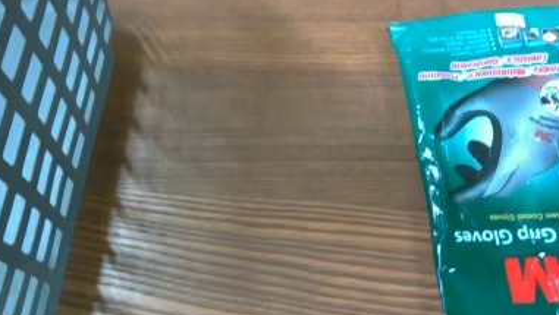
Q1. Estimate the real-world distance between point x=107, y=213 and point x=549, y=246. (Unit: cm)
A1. About 31.4cm.

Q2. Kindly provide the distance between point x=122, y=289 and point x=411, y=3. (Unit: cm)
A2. About 34.2cm.

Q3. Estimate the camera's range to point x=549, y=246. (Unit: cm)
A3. About 33.3cm.

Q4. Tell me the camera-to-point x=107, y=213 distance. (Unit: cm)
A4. About 36.4cm.

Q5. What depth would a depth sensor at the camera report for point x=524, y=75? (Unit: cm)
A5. About 39.0cm.

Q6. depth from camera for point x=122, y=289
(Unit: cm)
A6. About 33.9cm.

